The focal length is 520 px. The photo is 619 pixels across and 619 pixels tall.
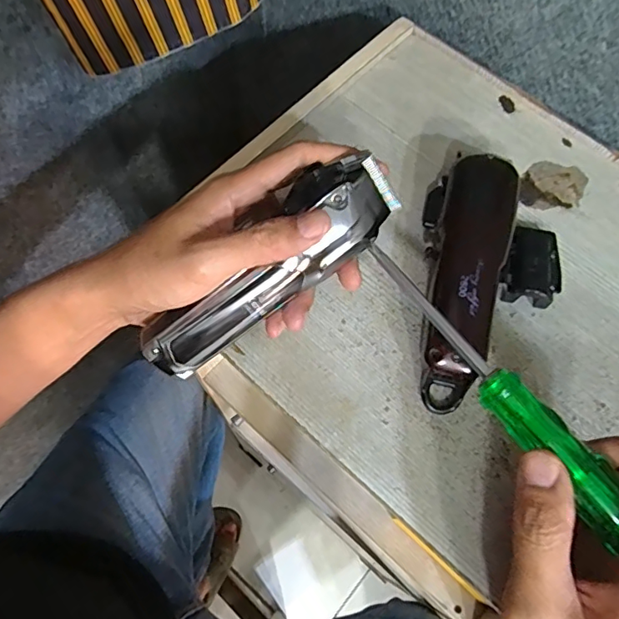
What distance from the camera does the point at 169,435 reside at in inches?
25.48

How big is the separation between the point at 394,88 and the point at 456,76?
0.171ft

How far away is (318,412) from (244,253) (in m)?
0.11

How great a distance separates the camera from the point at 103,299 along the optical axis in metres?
0.29

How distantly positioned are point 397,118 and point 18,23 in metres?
0.33

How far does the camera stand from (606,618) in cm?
21.0

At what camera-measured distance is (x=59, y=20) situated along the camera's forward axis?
0.33 m

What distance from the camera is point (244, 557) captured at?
3.635 ft

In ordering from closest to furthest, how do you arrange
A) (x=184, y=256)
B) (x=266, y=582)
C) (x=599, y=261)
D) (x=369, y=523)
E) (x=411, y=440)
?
1. (x=184, y=256)
2. (x=411, y=440)
3. (x=599, y=261)
4. (x=369, y=523)
5. (x=266, y=582)

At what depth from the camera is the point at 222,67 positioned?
2.193 feet

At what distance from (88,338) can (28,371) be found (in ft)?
0.14

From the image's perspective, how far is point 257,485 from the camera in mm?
1164

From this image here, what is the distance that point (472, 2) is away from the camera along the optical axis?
1.370 ft

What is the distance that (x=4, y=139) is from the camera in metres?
0.50

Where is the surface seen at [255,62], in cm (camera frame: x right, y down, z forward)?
(-7.1, -32.3, 68.8)

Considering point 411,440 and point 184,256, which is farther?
point 411,440

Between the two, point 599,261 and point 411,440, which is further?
point 599,261

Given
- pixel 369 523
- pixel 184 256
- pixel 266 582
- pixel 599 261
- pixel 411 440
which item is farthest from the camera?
pixel 266 582

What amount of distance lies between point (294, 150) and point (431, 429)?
7.10 inches

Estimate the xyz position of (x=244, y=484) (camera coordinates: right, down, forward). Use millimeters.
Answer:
(-146, 390, 1170)

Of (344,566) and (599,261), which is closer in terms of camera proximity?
(599,261)

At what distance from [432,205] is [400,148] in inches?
2.29

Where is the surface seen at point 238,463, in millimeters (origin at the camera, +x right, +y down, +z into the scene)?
(-161, 346, 1182)
